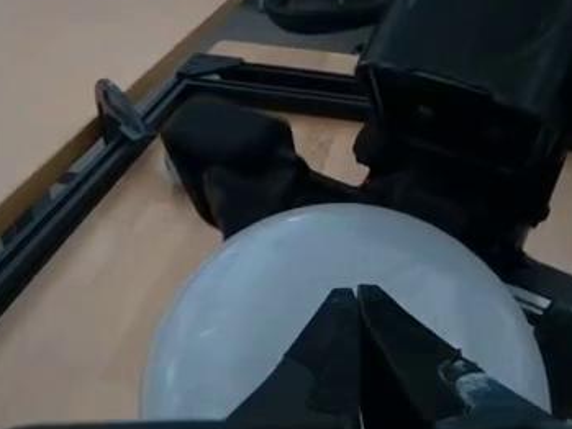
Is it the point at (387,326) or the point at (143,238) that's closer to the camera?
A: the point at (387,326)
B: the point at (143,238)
A

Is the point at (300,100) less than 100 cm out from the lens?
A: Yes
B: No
A

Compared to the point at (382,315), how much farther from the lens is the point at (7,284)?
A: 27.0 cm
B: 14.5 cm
A

